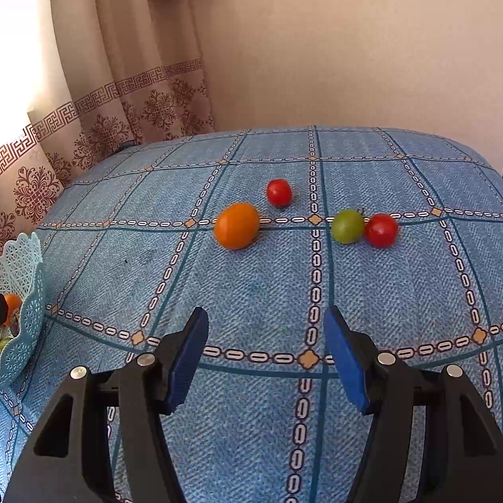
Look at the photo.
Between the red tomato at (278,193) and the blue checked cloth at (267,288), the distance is 0.09 meters.
